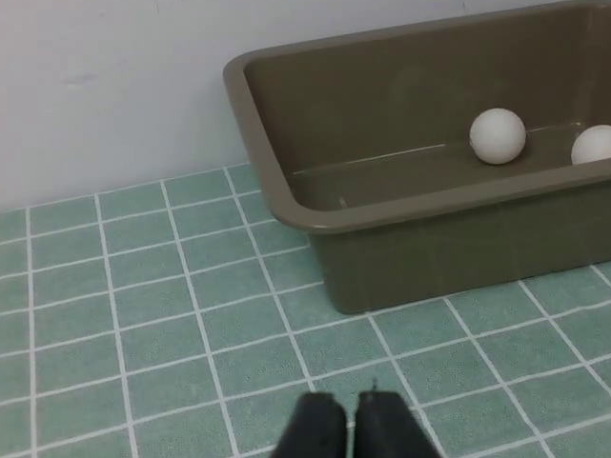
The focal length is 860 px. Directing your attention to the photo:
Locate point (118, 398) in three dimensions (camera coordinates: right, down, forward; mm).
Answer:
(-99, 90, 460)

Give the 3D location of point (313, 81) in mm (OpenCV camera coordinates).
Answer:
(5, -103, 602)

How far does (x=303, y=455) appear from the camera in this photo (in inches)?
3.72

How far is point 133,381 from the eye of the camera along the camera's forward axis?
47.0 centimetres

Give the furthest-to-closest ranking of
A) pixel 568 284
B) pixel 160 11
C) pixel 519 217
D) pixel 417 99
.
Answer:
pixel 417 99, pixel 160 11, pixel 568 284, pixel 519 217

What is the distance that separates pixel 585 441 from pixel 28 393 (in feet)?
0.95

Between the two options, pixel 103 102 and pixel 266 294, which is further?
pixel 103 102

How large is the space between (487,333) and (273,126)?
0.741 feet

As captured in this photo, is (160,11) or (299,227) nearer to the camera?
(299,227)

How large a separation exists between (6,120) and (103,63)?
0.251 feet

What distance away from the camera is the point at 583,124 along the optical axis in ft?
2.17

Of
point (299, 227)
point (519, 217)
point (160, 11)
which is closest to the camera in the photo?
point (299, 227)

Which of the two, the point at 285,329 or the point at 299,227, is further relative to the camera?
the point at 285,329

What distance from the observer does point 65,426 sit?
447 millimetres

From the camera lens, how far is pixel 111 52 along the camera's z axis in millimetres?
585

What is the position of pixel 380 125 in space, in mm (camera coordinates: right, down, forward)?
(55, -76, 631)

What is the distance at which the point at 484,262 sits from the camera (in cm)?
48.8

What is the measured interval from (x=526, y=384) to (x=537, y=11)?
11.78 inches

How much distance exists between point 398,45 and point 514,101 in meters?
0.11

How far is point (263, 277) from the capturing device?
1.768 feet

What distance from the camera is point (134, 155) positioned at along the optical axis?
2.077ft

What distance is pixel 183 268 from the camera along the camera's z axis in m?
0.55

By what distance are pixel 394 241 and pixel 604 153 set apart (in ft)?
0.65
